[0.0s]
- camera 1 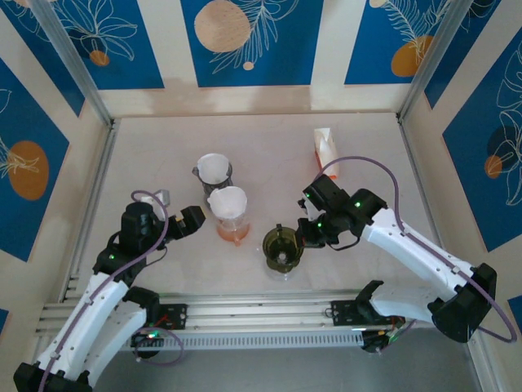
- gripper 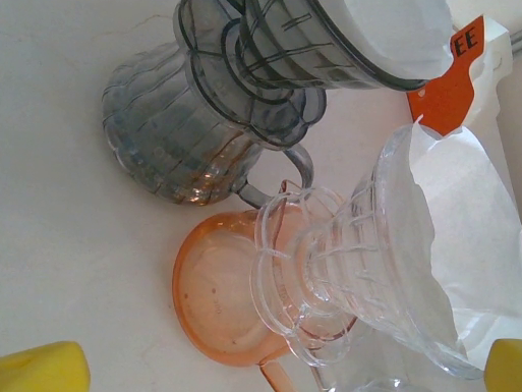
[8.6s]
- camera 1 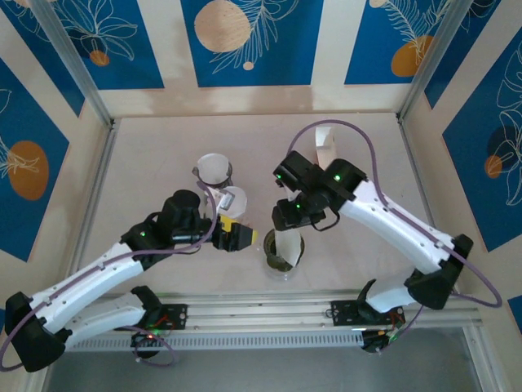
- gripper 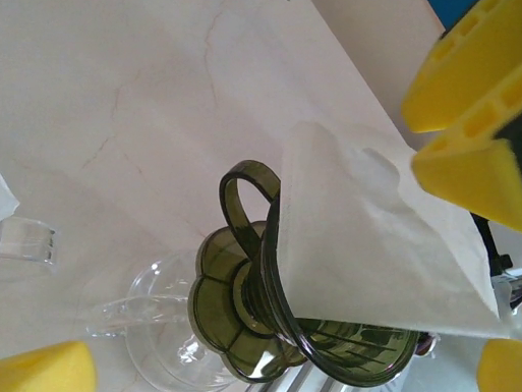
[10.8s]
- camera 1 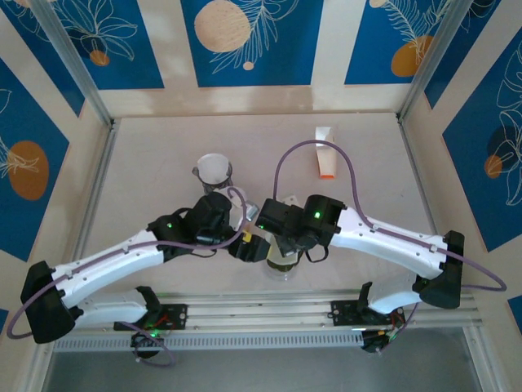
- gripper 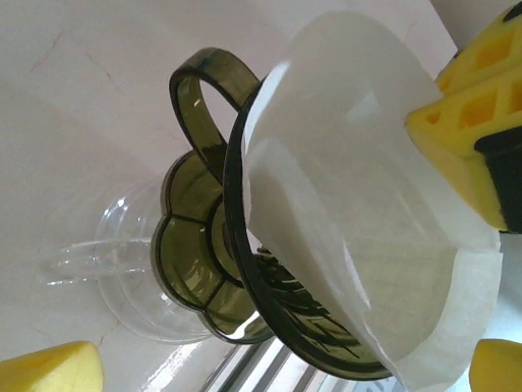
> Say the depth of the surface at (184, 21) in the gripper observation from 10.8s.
The surface at (184, 21) in the gripper observation from 10.8s sits about 31.4 centimetres away.
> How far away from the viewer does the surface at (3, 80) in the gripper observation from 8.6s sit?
Looks like 29.8 centimetres.
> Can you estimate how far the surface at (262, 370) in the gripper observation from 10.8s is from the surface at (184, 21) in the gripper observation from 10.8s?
Estimated: 27.0 centimetres.
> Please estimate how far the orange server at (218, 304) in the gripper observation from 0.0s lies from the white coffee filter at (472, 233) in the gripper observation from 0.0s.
Roughly 16.6 centimetres.
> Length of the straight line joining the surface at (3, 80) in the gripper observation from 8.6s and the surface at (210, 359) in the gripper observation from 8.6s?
Looks like 25.7 centimetres.
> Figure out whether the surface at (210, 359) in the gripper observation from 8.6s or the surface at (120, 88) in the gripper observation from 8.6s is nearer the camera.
The surface at (210, 359) in the gripper observation from 8.6s.
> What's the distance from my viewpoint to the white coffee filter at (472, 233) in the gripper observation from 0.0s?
It's roughly 19.1 centimetres from the lens.
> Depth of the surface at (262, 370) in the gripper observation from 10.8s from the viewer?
Somewhere near 28.6 centimetres.
